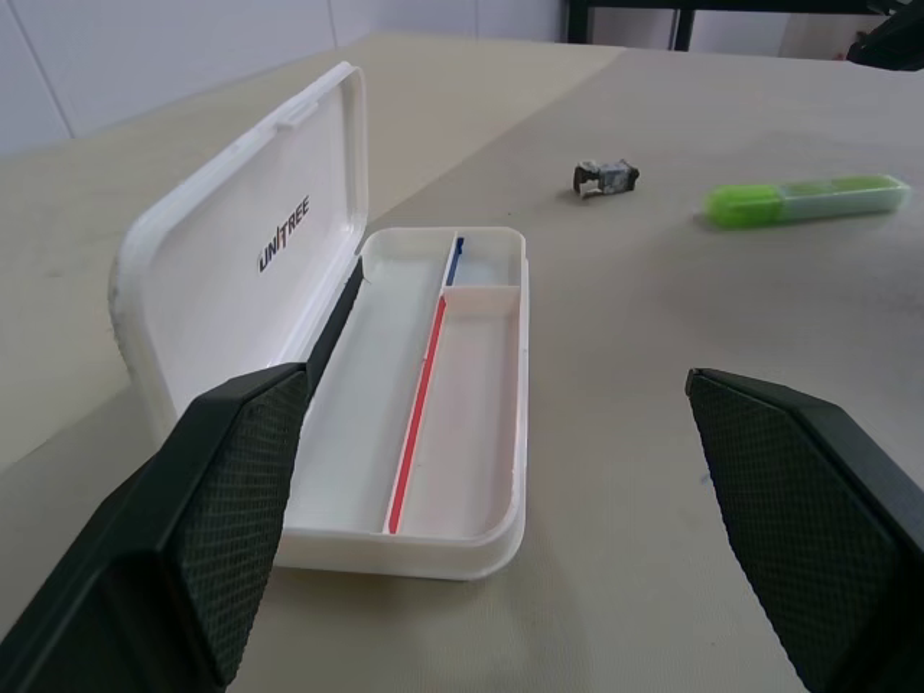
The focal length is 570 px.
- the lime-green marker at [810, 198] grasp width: 2.3 cm
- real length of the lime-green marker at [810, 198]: 12.2 cm
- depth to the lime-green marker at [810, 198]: 32.8 cm
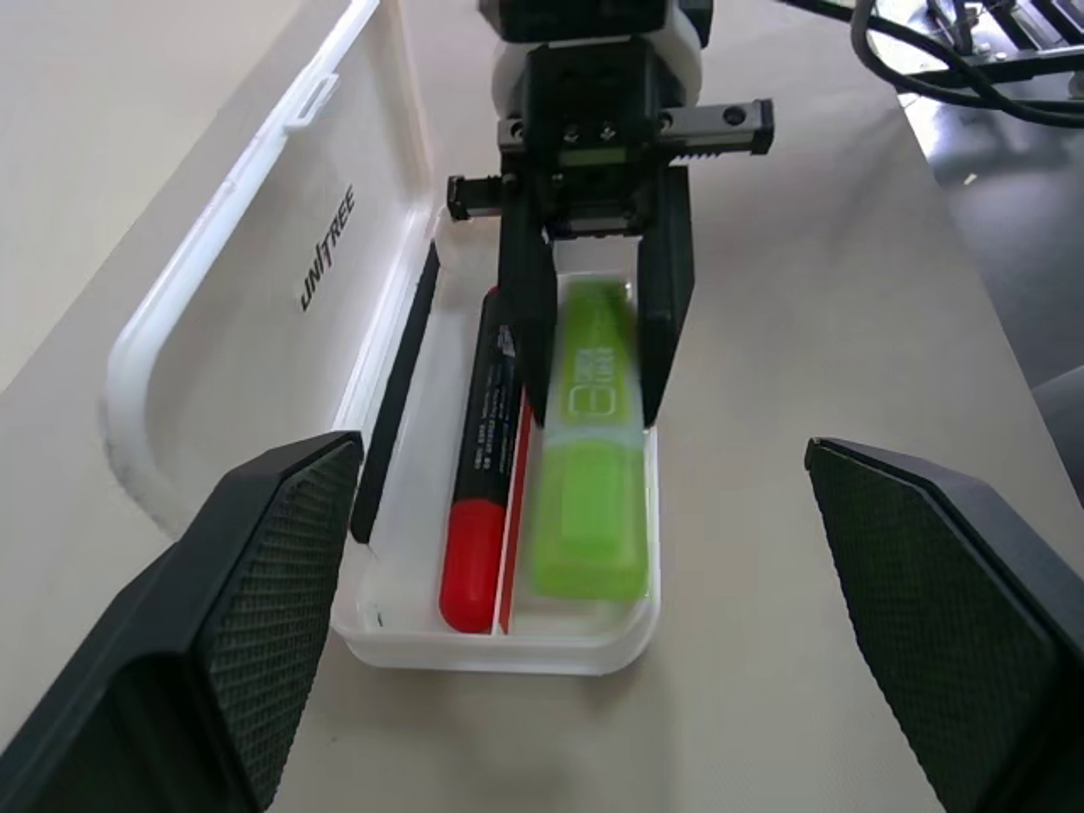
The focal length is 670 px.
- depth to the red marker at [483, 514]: 18.3 cm
